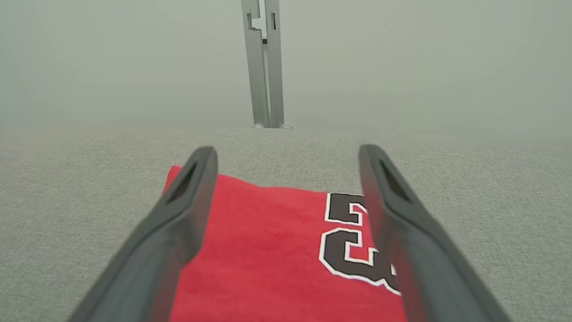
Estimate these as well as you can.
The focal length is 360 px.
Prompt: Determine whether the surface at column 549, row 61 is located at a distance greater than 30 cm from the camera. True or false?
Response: true

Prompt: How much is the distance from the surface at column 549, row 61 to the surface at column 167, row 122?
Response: Roughly 86.7 cm in a straight line.

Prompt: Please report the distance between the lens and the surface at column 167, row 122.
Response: 91.8 cm, roughly.

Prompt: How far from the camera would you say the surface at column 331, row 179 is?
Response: The depth is 39.4 cm.

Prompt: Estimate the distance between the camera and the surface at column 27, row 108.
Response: About 97.8 cm from the camera.

